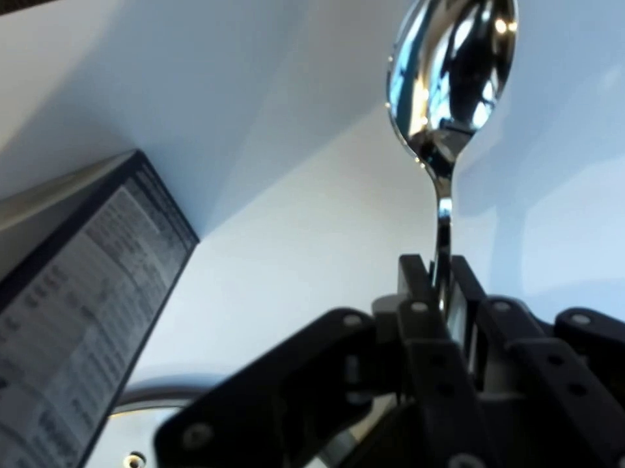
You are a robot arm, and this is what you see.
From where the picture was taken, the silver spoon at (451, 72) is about 14 cm away.
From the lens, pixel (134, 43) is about 16 cm away.
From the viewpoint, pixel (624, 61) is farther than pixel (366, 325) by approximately 4 cm.
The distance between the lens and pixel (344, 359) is 11 cm.
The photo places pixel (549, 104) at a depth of 17 cm.
